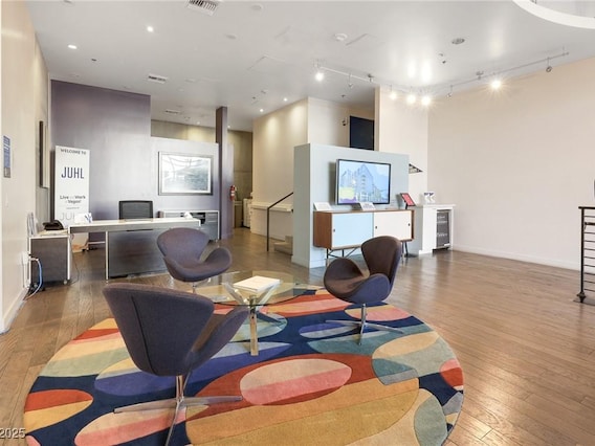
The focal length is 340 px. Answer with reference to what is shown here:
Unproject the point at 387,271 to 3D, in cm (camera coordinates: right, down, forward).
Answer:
(84, 46, 321)

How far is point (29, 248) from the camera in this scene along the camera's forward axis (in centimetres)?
442

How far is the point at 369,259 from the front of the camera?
3.46 m

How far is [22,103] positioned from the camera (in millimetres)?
4067

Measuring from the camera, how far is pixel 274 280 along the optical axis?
125 inches

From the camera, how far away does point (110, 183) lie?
26.5ft

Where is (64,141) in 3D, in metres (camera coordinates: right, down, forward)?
(-5.10, -1.77, 7.61)

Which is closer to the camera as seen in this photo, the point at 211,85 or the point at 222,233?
the point at 211,85

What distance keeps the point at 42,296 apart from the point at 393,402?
421 cm

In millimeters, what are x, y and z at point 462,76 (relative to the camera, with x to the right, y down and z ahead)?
(3222, -2853, 6700)

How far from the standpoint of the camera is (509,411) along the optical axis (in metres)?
2.03

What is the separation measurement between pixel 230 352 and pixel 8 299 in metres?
2.42

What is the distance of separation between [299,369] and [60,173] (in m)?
7.22

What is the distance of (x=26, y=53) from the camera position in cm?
437

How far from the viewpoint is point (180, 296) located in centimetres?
170

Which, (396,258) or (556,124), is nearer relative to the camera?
(396,258)

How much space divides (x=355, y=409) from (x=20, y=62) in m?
4.97

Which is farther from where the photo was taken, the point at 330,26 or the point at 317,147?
the point at 317,147

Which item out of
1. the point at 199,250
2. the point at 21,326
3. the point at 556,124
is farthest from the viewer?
the point at 556,124

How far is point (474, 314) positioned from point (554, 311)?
0.96 meters

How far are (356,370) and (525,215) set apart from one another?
19.0 ft

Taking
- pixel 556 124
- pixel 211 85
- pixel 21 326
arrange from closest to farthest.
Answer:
pixel 21 326 < pixel 556 124 < pixel 211 85

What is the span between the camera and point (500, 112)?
22.5 ft
